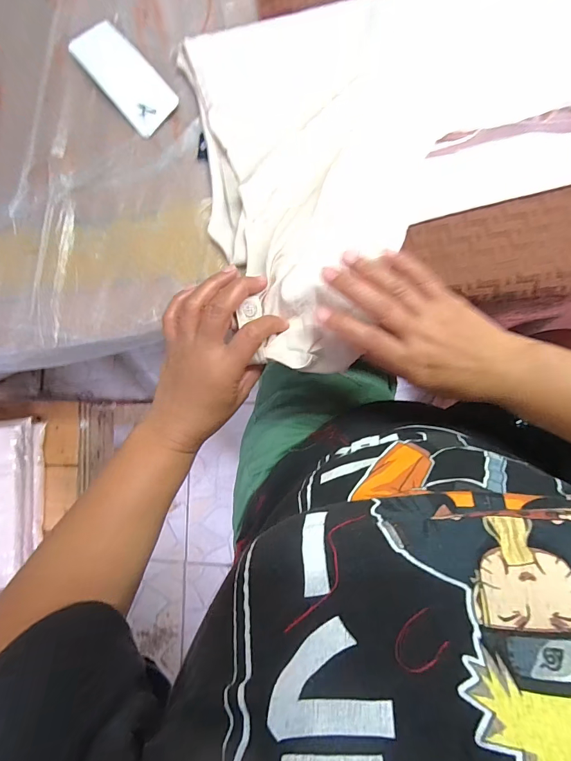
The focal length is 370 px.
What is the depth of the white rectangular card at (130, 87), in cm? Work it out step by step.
Opposite edges: (85, 31), (164, 122)
Actual span ≈ 11.3 cm
Apparent span = √((164 − 85)² + (122 − 31)²) = 121 px
Distance = focal length × actual span ÷ apparent span = 370 × 11.3 ÷ 121 = 34.6 cm
